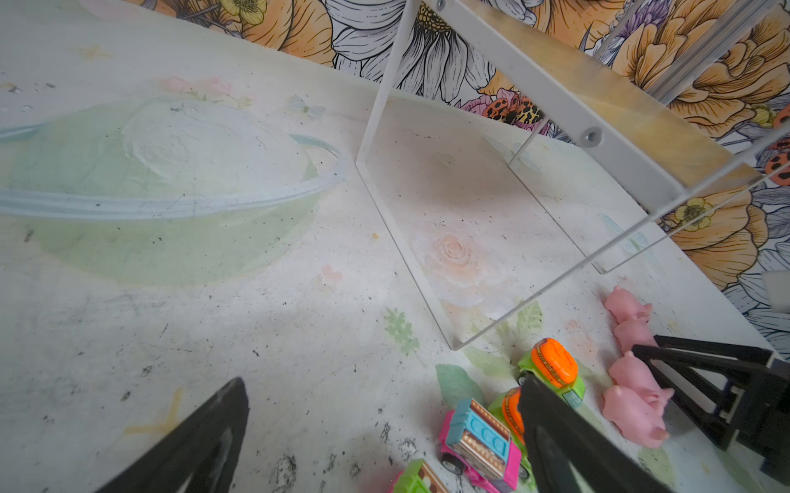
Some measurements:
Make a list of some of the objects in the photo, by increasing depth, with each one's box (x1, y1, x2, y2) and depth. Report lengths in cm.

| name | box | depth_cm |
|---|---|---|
| pink toy truck | [439, 399, 521, 493] | 14.9 |
| green orange toy car | [488, 387, 537, 491] | 17.7 |
| green orange toy car | [518, 338, 586, 409] | 20.4 |
| pink pig toy | [602, 385, 669, 449] | 22.2 |
| pink pig toy | [604, 286, 652, 324] | 31.6 |

